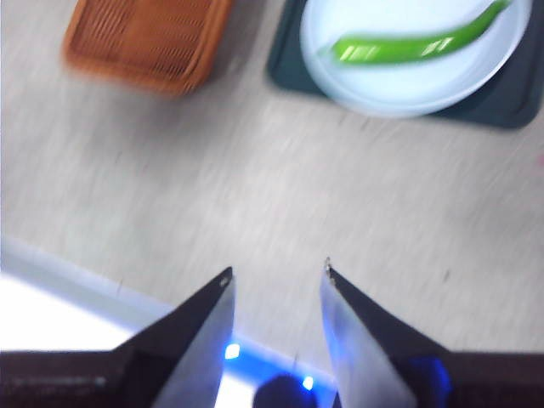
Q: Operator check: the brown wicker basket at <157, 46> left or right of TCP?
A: left
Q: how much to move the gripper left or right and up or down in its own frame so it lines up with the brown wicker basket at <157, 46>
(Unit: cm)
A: left by 14.7 cm; up by 8.0 cm
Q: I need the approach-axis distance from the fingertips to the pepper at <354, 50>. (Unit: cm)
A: 29.4 cm
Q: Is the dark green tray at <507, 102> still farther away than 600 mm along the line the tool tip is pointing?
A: no
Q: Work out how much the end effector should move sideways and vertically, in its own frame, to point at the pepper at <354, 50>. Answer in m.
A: right by 0.072 m; up by 0.075 m
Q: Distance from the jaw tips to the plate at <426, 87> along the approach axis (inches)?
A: 11.1 in
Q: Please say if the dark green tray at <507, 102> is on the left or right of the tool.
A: right
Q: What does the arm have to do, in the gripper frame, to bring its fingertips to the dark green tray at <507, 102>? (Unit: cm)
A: right by 20.7 cm; up by 3.1 cm; forward by 25.5 cm
